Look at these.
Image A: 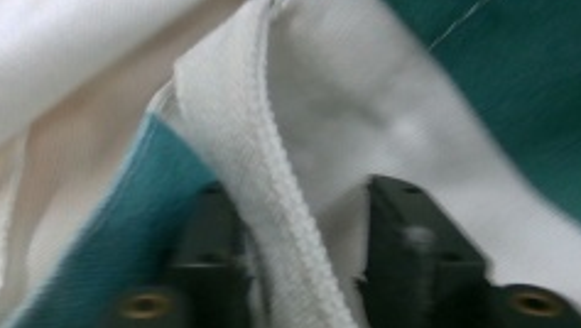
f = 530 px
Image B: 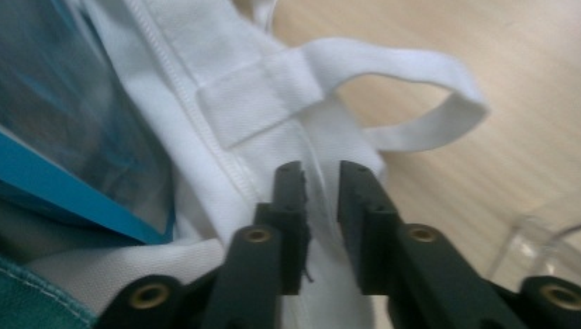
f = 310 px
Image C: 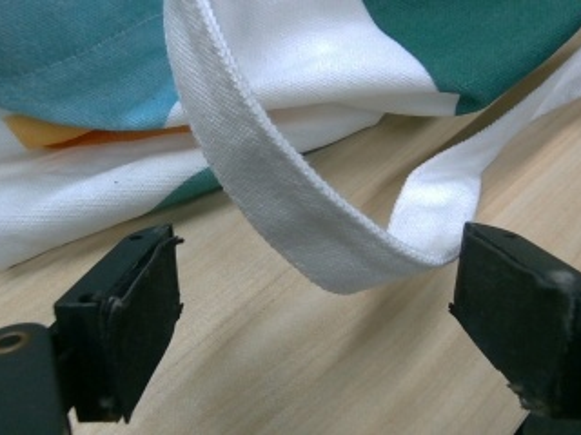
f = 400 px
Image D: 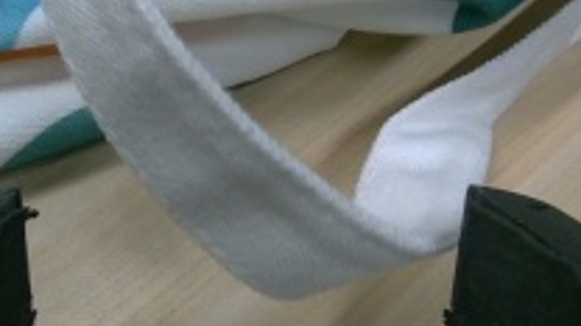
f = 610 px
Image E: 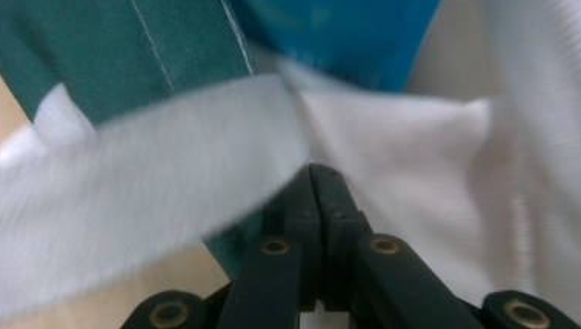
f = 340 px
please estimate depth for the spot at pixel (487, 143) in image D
About 14.5cm

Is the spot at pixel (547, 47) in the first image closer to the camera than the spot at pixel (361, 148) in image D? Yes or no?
Yes

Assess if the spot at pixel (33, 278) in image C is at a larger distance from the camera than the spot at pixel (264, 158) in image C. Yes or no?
Yes

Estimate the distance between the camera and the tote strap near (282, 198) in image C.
About 7.2cm

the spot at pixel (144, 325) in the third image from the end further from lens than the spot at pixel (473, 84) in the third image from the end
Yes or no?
No

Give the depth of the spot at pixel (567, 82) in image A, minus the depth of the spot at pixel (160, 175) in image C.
-5.0cm

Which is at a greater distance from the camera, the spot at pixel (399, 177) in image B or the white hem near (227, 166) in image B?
The spot at pixel (399, 177) in image B

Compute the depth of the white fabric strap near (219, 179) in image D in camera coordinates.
About 8.7cm

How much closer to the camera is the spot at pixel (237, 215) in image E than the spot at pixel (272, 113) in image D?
6.8cm

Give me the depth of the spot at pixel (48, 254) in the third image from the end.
About 14.2cm

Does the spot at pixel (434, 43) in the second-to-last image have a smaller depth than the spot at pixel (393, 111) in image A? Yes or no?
No

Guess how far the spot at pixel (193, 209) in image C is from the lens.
About 15.1cm

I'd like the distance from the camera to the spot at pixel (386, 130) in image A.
About 8.9cm

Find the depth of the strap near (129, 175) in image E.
About 9.6cm

